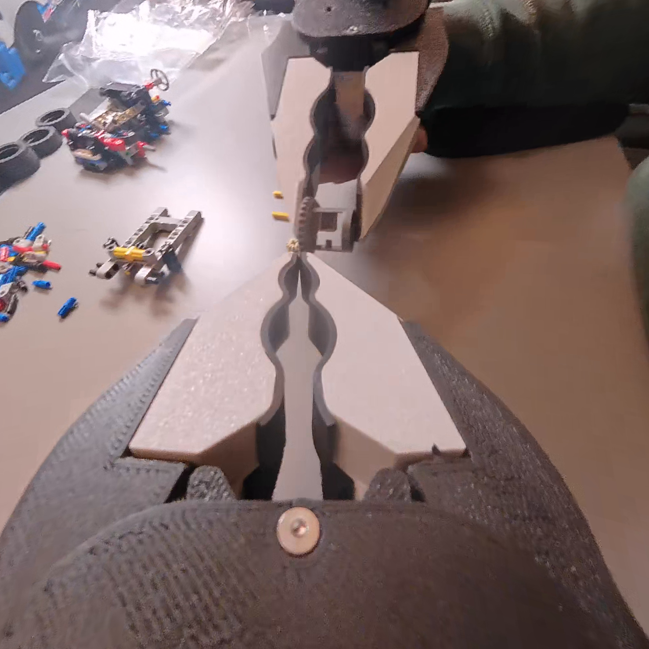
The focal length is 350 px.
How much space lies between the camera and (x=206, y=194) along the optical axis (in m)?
0.30

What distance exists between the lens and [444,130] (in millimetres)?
297

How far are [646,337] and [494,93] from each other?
0.666ft

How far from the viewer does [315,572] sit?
50mm

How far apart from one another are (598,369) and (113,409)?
227mm

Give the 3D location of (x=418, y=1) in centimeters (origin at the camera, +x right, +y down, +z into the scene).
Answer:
(4.9, -17.1, 17.2)

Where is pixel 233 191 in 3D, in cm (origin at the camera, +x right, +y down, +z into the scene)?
(-8.3, -12.2, 30.3)

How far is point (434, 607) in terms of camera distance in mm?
48

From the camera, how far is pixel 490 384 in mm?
201

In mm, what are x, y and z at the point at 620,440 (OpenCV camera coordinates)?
(138, 52, 184)

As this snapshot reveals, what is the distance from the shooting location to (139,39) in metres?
0.42

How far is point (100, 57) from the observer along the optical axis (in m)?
0.41

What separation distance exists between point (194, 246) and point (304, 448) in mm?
177

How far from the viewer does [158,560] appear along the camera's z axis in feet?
0.16

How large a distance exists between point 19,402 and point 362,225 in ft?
0.76

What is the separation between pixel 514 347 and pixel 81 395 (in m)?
0.26

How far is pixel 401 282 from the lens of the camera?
239mm
